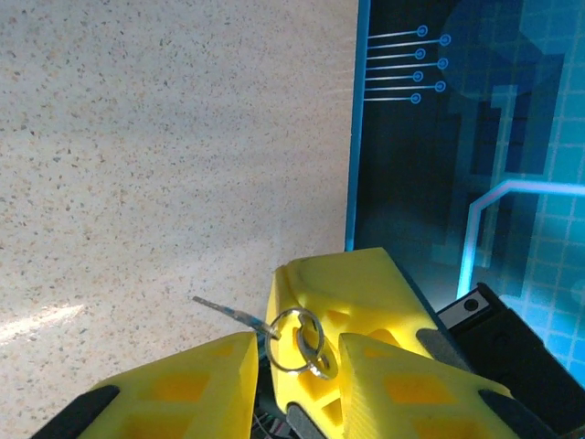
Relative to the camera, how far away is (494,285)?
1.974 feet

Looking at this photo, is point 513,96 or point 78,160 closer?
point 78,160

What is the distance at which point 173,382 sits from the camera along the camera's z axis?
7.1 cm

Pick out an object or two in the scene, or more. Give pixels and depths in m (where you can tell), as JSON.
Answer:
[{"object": "key ring", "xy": [302, 343]}, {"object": "bare table", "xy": [137, 138], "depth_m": 0.288}]

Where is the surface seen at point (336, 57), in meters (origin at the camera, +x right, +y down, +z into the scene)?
(0.069, -0.250, 0.547)

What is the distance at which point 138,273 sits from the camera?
1.010 feet

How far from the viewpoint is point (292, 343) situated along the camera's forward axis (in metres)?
0.10

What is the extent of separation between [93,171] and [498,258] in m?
0.60

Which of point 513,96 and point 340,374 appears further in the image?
point 513,96

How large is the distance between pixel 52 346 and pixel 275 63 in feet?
1.18

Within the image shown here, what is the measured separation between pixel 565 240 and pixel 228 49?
55.4 cm

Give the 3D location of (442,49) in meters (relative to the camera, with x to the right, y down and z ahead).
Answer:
(0.253, -0.284, 0.593)

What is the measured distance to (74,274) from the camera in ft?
0.86

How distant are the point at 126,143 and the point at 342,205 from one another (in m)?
0.43

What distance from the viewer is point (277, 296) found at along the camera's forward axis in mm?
99

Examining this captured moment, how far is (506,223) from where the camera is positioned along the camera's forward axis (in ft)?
1.90

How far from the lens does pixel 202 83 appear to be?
33.5 cm

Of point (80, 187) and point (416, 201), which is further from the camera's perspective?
point (416, 201)
